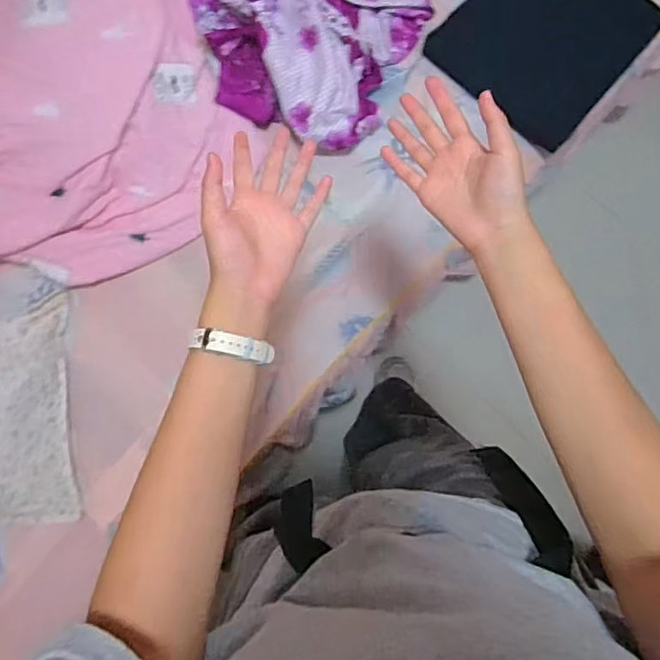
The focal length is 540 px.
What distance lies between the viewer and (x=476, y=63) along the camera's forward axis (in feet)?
3.11

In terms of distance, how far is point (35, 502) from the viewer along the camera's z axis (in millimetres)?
932

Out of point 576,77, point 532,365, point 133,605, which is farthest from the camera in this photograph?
point 576,77

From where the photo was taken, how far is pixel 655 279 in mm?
1688

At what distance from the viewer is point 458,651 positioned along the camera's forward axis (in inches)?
10.00

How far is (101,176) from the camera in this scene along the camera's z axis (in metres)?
0.87

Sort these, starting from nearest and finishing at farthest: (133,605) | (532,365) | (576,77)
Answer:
(133,605) < (532,365) < (576,77)

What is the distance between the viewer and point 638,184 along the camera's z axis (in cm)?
146.9

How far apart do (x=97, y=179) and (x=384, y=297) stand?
21.30 inches

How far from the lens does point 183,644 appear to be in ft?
1.17

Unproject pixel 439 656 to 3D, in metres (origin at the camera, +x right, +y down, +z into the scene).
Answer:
(0.043, 0.122, 0.255)

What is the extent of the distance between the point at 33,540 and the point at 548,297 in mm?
897

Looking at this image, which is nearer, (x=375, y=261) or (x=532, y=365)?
(x=532, y=365)

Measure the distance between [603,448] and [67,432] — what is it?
32.76 inches

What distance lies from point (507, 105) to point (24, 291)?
92.4 cm

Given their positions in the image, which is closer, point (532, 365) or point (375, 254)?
point (532, 365)

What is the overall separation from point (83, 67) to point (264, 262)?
0.66m

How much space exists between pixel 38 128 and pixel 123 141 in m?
0.14

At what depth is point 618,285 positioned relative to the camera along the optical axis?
1.75m

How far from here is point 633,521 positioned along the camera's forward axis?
37.2 centimetres

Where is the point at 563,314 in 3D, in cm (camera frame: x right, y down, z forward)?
(16.4, -1.8, 39.5)

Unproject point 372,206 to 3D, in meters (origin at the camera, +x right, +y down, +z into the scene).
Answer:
(0.076, -0.235, 0.959)
